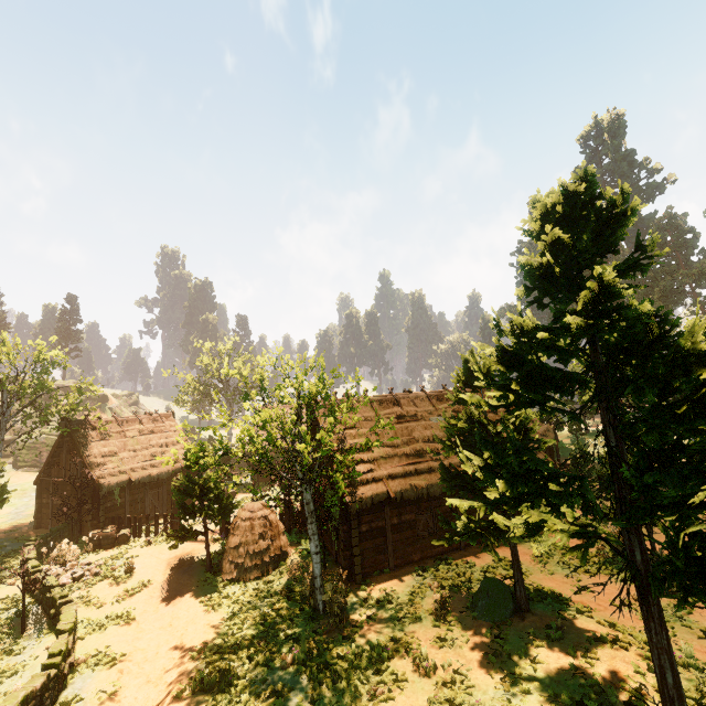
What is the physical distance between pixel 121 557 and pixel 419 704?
1847 centimetres

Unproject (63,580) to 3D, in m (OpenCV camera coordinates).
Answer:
(-13.97, 10.99, 17.03)

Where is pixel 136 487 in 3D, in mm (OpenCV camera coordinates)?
(-15841, 9795, 25797)

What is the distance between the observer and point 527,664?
9.52 meters

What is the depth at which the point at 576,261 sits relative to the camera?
686 cm

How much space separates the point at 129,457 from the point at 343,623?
21448 mm

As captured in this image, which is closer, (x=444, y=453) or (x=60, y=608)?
(x=444, y=453)

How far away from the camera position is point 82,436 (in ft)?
83.6

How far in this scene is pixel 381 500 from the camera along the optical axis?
15.9m

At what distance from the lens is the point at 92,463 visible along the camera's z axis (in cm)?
2428

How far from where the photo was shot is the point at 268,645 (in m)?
11.9

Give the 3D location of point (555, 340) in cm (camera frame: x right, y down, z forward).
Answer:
(372, -23, 649)

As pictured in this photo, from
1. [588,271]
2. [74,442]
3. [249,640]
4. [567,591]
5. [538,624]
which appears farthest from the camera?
[588,271]

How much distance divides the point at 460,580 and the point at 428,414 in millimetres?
8760

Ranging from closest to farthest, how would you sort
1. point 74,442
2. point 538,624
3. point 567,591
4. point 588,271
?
point 538,624
point 567,591
point 74,442
point 588,271

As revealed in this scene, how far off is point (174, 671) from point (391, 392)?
1517cm

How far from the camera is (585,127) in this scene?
77.8 meters

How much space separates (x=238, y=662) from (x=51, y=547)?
17.7m

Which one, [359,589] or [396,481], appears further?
[396,481]

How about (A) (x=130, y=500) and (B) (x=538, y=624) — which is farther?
(A) (x=130, y=500)

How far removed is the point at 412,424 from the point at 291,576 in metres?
9.52

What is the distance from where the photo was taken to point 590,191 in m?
6.80

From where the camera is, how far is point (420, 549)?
16.7 m
